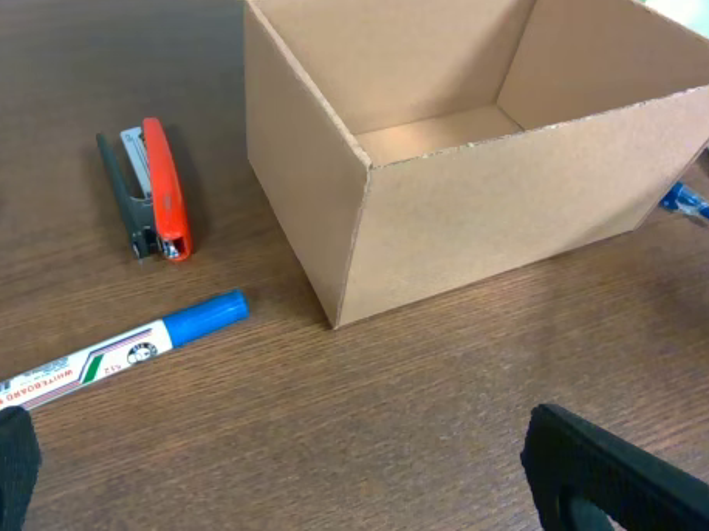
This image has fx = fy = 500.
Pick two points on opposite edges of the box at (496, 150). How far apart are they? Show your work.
Actual size ≈ 22.6 cm
Edge pixels: (248, 150), (700, 150)
Size in the image = 700 − 248 = 452 px
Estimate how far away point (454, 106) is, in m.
0.345
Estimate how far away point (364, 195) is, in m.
0.172
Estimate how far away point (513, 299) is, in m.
0.258
